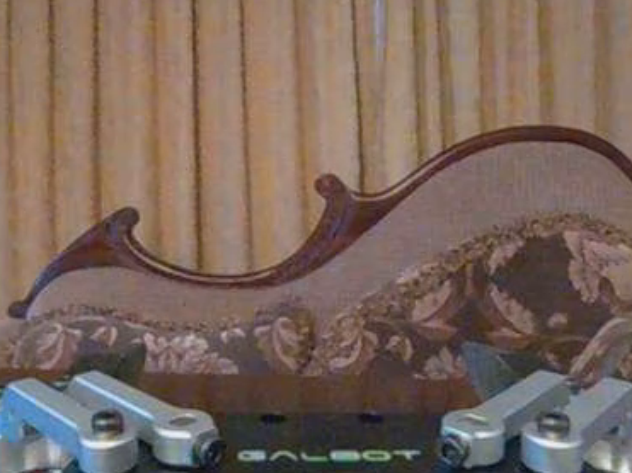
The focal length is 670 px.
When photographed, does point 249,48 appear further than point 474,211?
Yes

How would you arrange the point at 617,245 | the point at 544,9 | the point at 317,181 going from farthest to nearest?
the point at 544,9
the point at 317,181
the point at 617,245

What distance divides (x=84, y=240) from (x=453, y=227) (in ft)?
3.22

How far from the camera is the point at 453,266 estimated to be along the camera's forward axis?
146.3 cm

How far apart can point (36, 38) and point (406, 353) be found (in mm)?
1747

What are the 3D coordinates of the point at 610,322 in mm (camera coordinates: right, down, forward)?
(536, 156, 1258)

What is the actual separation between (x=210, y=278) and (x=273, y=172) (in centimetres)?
59.1

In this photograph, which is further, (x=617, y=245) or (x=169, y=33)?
(x=169, y=33)

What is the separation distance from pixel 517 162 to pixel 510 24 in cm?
74.2

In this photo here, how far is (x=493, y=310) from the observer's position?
142.4cm

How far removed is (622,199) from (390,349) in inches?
27.40

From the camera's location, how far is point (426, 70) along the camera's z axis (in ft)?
7.18

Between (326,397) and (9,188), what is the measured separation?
7.138 ft

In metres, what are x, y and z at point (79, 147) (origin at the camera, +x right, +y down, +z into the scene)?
(-0.845, -0.319, 2.313)

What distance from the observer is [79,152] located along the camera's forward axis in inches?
91.16

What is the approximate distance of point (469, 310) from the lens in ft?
4.70

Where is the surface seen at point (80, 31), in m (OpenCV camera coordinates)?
(-0.831, -0.726, 2.270)

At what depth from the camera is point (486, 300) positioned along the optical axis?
1.43 m

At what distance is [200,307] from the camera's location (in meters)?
1.70

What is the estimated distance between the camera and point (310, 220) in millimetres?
2266

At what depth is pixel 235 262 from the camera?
2311 millimetres

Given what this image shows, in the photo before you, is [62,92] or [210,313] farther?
[62,92]

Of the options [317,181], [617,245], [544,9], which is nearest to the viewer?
[617,245]
